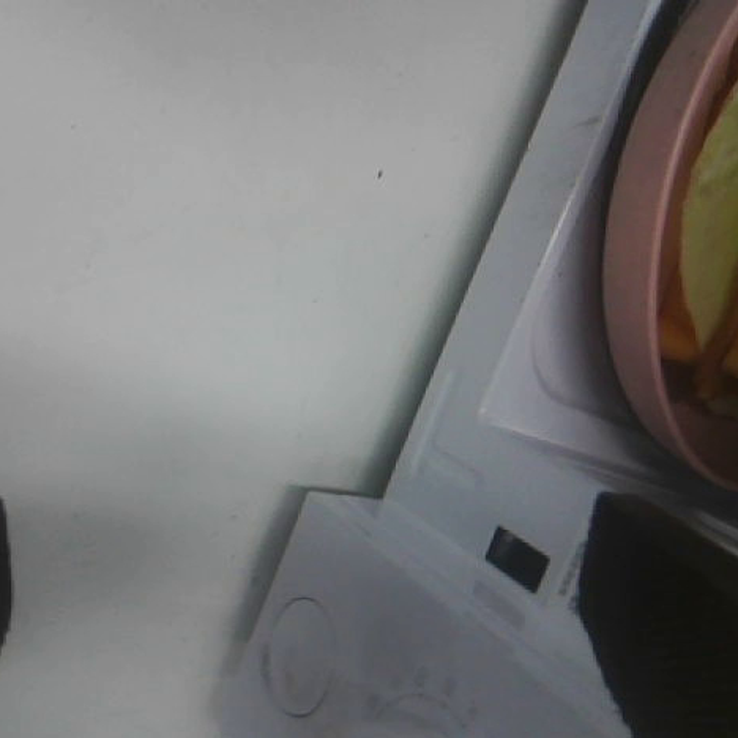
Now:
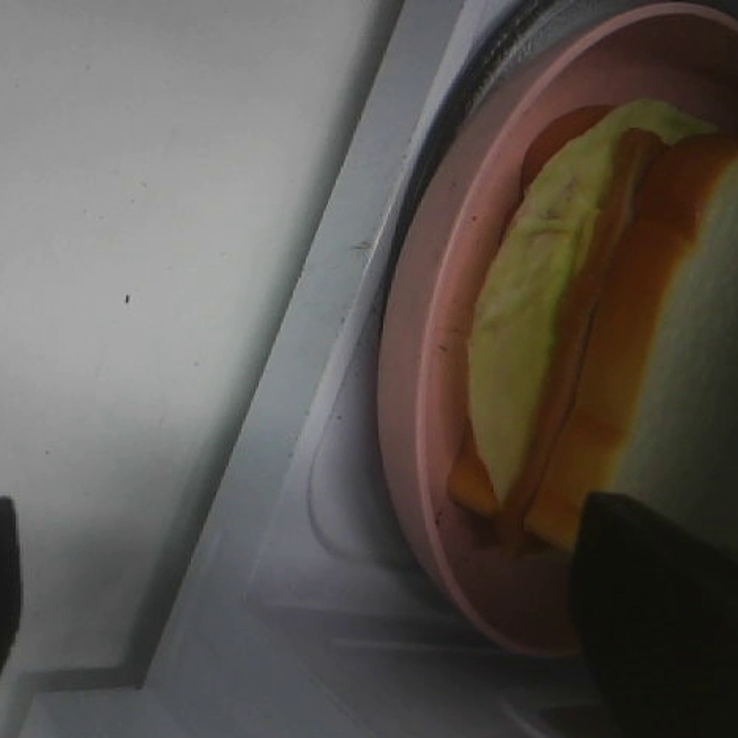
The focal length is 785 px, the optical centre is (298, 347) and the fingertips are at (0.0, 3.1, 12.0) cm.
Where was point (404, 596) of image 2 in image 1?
[608, 444]
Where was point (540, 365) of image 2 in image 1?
out of view
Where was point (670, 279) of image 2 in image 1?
out of view
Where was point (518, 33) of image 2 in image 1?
out of view
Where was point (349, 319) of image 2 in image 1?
[578, 184]
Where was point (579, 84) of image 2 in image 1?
out of view
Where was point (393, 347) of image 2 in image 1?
[627, 199]
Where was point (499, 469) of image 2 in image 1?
[702, 318]
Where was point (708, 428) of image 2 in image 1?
out of view
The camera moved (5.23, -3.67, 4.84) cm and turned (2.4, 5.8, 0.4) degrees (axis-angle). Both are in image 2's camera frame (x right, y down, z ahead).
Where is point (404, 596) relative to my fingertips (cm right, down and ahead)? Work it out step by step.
In image 1: (608, 444)
Lens distortion: small
Without the rotation = (608, 444) rotated by (-2.4, -5.8, -0.4) degrees = (522, 472)
Shift in y = 472 - 596 = -124 px
Pixels from centre = 472 - 347 = 125 px
Depth = (focal length * move down - pixels from centre * move ahead) / shift = (785 * (-3.67) - 125 * 4.84) / (-124) = (-2880.95 - 605) / (-124) = -3485.95 / (-124) = 28.1 cm
Right of the camera = (x - centre x) * depth / focal length = (404 - 298) * 28.1 / 785 = 3.8 cm
Down from the camera = (y - centre y) * depth / focal length = (596 - 347) * 28.1 / 785 = 8.9 cm
From the fingertips = (right, down, depth) - fingertips = (3.8, 8.9, 28.1) - (0.0, 3.1, 12.0) = (3.8, 5.8, 16.1) cm
If I closed now, would that point be between the fingertips? no
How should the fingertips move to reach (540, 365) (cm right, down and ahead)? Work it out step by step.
In image 1: out of view, so can't triangulate
Depth by eye: about 24.6 cm
Right of the camera = (x - centre x) * depth / focal length = (540 - 298) * 24.6 / 785 = 7.6 cm
Down from the camera = (y - centre y) * depth / focal length = (365 - 347) * 24.6 / 785 = 0.6 cm
From the fingertips = (right, down, depth) - fingertips = (7.6, 0.6, 24.6) - (0.0, 3.1, 12.0) = (7.6, -2.5, 12.6) cm
If I closed now, would that point be between the fingertips? no
